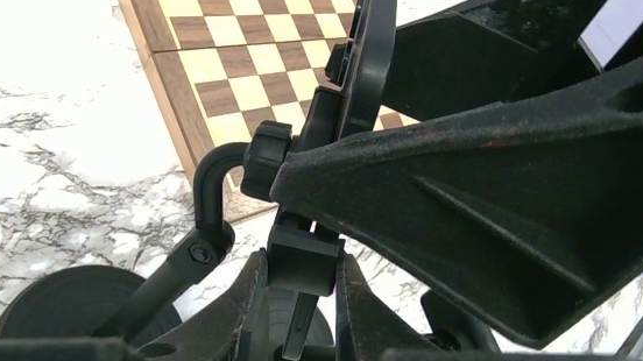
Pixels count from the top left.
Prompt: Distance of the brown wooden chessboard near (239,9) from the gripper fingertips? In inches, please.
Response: About 13.1 inches.

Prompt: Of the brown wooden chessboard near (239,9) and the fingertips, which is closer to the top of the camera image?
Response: The brown wooden chessboard near (239,9).

